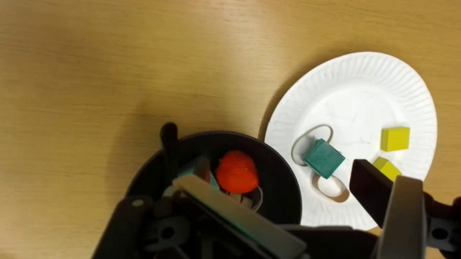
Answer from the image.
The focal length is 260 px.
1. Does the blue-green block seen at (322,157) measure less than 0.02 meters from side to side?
no
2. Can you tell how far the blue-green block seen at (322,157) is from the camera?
~0.291 meters
